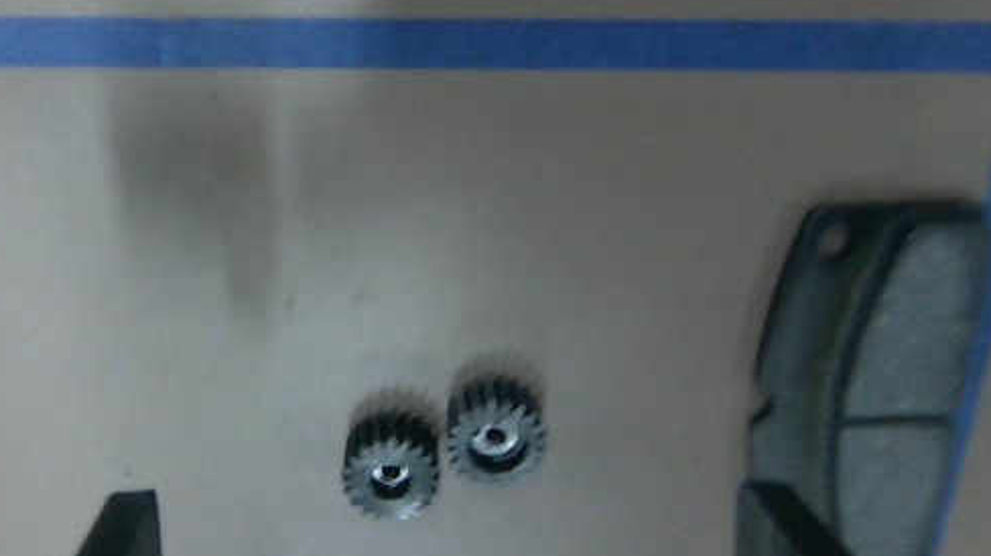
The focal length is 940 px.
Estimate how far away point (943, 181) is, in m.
0.192
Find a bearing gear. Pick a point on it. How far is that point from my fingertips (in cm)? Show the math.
Where the fingertips would meet: pixel (442, 505), depth: about 16.0 cm
Bearing gear: pixel (388, 473), depth: about 21.3 cm
Ahead = object depth - fingertip depth = 21.3 - 16.0 = 5.3 cm
Right of the fingertips: about -0.8 cm
Down from the fingertips: about 1.2 cm
Straight-line distance = sqrt(ahead^2 + right^2 + down^2) = sqrt(5.3^2 + (-0.8)^2 + 1.2^2) = 5.5 cm
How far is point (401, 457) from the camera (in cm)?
20.8
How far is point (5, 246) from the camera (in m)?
0.201
